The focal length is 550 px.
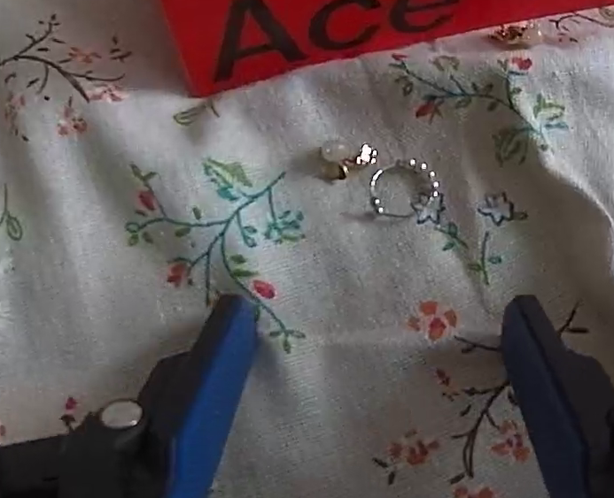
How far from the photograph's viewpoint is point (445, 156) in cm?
13.8

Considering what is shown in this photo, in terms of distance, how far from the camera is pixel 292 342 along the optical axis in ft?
0.407

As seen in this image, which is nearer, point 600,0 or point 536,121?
point 536,121

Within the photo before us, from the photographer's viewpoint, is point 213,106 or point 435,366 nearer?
point 435,366

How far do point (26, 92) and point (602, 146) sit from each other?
0.164 m

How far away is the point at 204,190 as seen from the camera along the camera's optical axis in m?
0.134

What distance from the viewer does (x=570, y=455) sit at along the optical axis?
7.3cm

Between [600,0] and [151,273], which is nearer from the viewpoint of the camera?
[151,273]

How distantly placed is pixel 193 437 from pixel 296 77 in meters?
0.099

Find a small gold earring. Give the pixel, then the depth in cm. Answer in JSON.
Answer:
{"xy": [342, 160], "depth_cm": 13.9}

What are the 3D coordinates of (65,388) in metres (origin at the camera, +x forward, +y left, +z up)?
(0.121, 0.059, -0.035)

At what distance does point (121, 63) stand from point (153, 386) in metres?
0.102

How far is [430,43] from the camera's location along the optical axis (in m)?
0.151

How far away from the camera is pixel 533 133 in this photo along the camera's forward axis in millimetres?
128

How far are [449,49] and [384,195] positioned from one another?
0.164 feet

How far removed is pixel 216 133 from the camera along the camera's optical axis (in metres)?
0.140

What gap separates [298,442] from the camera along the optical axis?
0.376 feet

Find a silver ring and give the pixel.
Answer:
(402, 188)

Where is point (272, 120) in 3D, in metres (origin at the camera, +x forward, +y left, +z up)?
(0.141, 0.009, 0.034)
